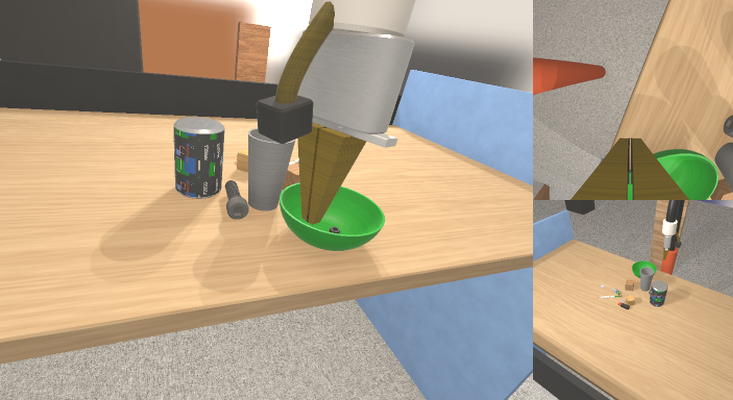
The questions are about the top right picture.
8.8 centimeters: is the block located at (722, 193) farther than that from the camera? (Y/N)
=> Y.
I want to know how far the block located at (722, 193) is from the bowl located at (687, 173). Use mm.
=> Around 85 millimeters.
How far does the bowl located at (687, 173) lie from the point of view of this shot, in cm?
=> Around 19.5 centimeters.
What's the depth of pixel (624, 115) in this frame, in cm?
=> Around 18.2 centimeters.
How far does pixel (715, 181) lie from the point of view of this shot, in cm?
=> Around 14.9 centimeters.
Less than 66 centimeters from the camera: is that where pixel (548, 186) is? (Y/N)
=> N.
